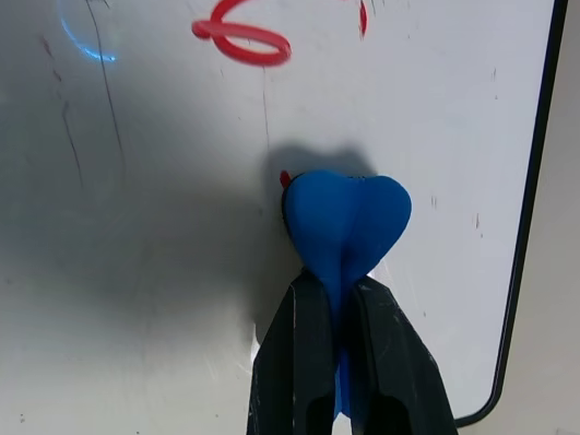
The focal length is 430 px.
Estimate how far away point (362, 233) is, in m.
0.119
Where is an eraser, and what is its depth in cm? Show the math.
Position in the image: (346, 220)
Edges: (283, 206), (375, 265)
Span in the image = √((375 − 283)² + (265 − 206)²) = 109 px
True span ≈ 3.0 cm
Depth = focal length × true span / span in the image = 430 × 3.0 / 109 = 11.8 cm
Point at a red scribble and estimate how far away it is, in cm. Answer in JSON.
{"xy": [244, 36], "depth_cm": 11.2}
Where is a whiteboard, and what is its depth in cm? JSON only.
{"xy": [120, 322], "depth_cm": 12.3}
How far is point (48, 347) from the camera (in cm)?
11.8
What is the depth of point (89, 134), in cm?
10.7
